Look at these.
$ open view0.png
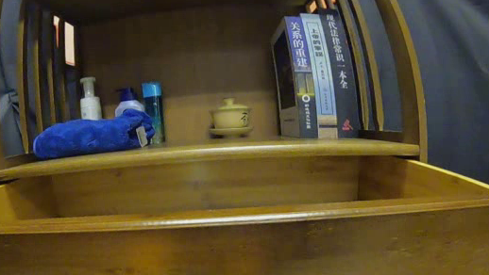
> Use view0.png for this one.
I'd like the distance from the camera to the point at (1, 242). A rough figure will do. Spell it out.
Eleven centimetres.
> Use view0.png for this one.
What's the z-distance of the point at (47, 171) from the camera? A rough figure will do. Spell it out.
Thirty-one centimetres.
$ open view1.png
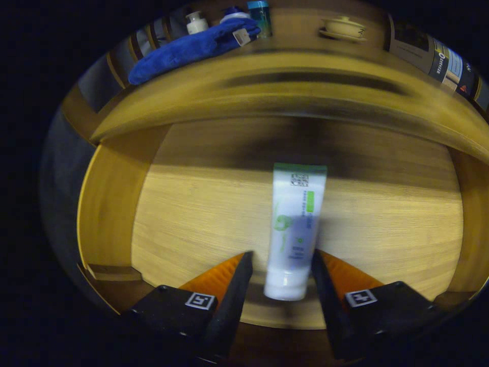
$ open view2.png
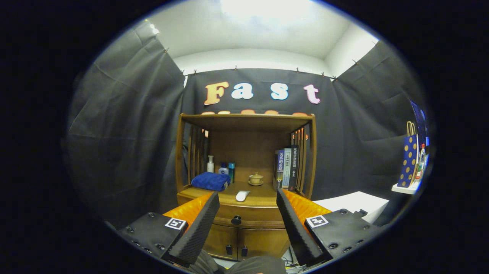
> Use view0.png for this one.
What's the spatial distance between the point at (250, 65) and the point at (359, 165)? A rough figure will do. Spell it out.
Thirty-nine centimetres.
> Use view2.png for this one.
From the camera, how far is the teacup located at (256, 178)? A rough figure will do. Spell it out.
Seventy centimetres.
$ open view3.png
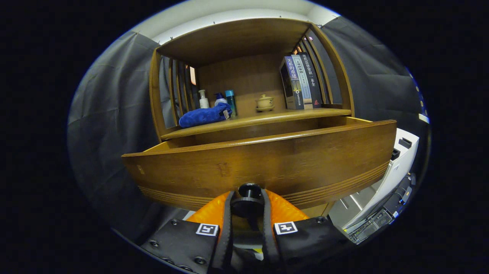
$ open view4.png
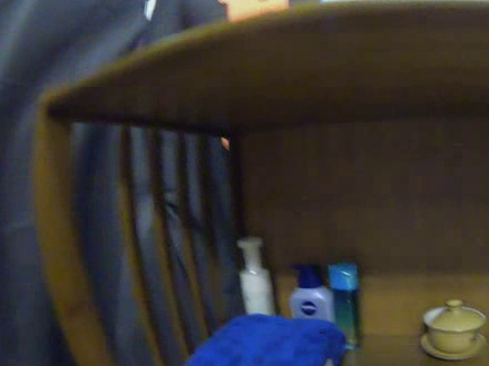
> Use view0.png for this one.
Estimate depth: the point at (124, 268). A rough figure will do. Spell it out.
Twelve centimetres.
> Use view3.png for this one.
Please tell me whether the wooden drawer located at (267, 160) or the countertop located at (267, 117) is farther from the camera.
The countertop.
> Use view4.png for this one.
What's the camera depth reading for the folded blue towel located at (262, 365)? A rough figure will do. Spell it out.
Thirty-eight centimetres.
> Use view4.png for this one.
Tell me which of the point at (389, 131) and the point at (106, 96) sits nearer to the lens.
The point at (106, 96).
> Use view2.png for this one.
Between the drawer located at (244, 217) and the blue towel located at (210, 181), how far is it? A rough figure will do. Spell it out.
Twenty-seven centimetres.
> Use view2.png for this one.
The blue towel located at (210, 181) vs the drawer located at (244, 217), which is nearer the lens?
The drawer.
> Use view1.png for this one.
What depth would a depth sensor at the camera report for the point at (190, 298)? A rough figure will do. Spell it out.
Six centimetres.
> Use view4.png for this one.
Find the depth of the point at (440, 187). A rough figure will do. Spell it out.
Forty-eight centimetres.
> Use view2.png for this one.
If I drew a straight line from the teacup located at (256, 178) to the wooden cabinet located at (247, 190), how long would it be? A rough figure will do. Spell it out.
Eleven centimetres.
